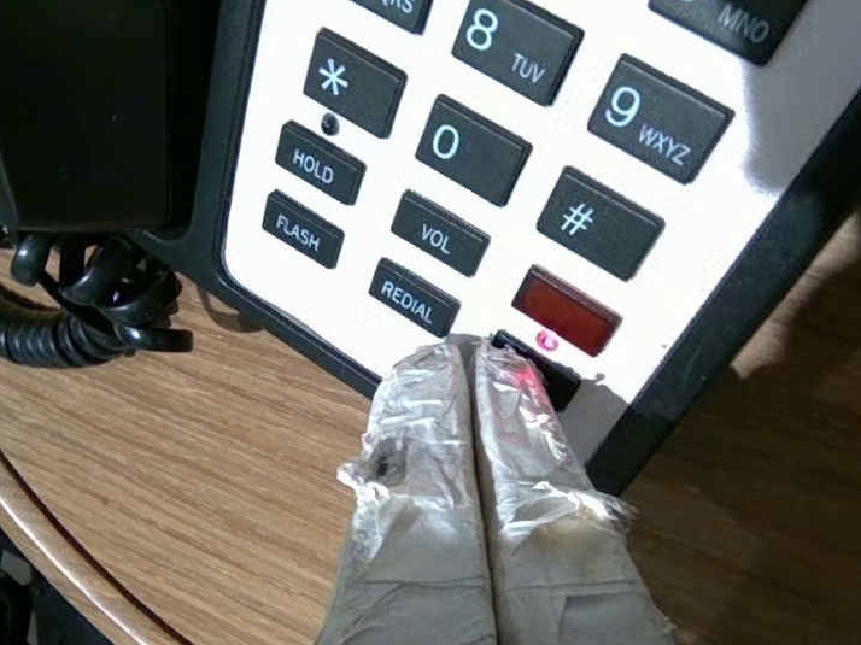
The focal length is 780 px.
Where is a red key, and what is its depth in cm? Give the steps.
Pixel: (564, 312)
Edge pixels: (521, 284), (609, 338)
Apparent size = sqrt((609 - 521)^2 + (338 - 284)^2) = 103 px
Real size ≈ 1.4 cm
Depth = focal length * real size / apparent size = 780 * 1.4 / 103 = 10.6 cm
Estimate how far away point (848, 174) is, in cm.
8.6
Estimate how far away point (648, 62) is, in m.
0.089
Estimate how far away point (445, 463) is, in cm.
9.6
